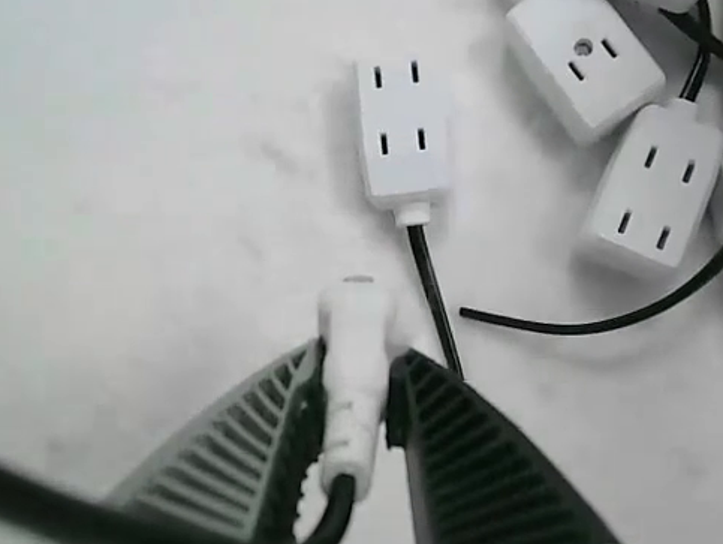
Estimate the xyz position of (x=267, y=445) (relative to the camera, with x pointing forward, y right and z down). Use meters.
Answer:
(0.102, -0.014, 0.026)

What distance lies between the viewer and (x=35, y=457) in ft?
0.839

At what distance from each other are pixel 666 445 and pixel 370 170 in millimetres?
128

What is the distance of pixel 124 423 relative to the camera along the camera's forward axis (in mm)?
249

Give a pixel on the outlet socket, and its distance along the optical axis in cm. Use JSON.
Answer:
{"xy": [398, 132], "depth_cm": 22.2}

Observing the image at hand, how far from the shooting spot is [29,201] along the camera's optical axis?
26.5cm

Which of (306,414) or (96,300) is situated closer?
(306,414)

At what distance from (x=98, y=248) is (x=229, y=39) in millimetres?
93

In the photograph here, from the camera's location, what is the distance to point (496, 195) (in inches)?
9.03

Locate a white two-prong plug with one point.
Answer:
[354, 318]

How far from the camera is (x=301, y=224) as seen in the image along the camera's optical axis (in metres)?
0.242

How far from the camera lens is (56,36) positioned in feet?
0.884

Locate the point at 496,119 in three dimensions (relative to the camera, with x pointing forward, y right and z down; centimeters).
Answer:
(23.2, 4.7, -5.3)

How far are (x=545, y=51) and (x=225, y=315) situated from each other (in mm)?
142

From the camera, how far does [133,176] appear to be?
0.257m

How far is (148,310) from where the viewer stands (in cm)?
25.1

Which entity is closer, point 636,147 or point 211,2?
point 636,147

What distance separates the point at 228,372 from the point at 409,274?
0.240ft

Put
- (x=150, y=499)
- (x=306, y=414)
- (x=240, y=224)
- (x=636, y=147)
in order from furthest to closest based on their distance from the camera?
(x=240, y=224), (x=636, y=147), (x=306, y=414), (x=150, y=499)
